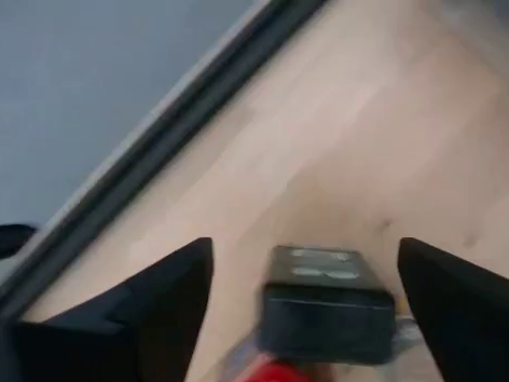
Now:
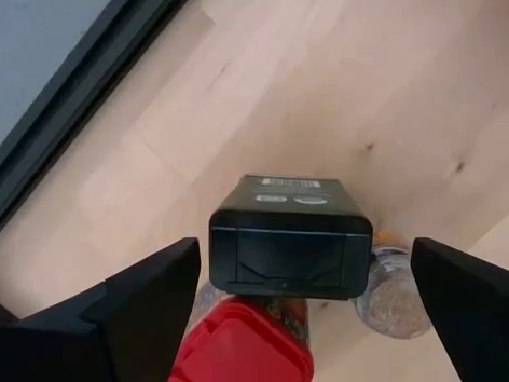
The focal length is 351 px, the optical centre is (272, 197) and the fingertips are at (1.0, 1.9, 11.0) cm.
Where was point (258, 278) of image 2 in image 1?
[296, 344]
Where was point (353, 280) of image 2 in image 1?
[379, 347]
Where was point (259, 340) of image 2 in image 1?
out of view
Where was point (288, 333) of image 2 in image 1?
out of view
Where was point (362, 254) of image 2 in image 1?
[386, 325]
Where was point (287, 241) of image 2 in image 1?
[321, 311]
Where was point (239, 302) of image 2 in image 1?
[278, 365]
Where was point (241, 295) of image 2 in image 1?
[281, 358]
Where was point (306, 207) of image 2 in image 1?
[336, 281]
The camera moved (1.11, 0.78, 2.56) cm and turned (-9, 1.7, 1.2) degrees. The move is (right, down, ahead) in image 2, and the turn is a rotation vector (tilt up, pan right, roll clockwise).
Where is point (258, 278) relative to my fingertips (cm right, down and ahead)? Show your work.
In image 1: (296, 344)
Lens distortion: small
Without the rotation = (296, 344) rotated by (9, -1.7, -1.2) degrees = (287, 282)
Shift in x = 287 - 258 = 29 px
Pixels from centre = 287 - 272 = 15 px
Depth = (focal length × move right - pixels from centre × move ahead) / shift = (351 × 1.11 - 15 × 2.56) / 29 = (389.61 - 38.4) / 29 = 351.21 / 29 = 12.1 cm
Right of the camera = (x - centre x) × depth / focal length = (258 - 272) × 12.1 / 351 = -0.5 cm
Down from the camera = (y - centre y) × depth / focal length = (278 - 197) × 12.1 / 351 = 2.8 cm
From the fingertips = (right, down, depth) - fingertips = (-0.5, 2.8, 12.1) - (1.0, 1.9, 11.0) = (-1.5, 0.9, 1.1) cm
Between the fingers? maybe
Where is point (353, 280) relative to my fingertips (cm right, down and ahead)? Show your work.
In image 1: (379, 347)
Lens distortion: small, but the parallax is too slight for a reliable depth
Depth ≈ 11.9 cm
Right of the camera = (x - centre x) × depth / focal length = (353 - 272) × 11.9 / 351 = 2.7 cm
Down from the camera = (y - centre y) × depth / focal length = (280 - 197) × 11.9 / 351 = 2.8 cm
From the fingertips = (right, down, depth) - fingertips = (2.7, 2.8, 11.9) - (1.0, 1.9, 11.0) = (1.7, 0.9, 0.9) cm
Between the fingers? maybe
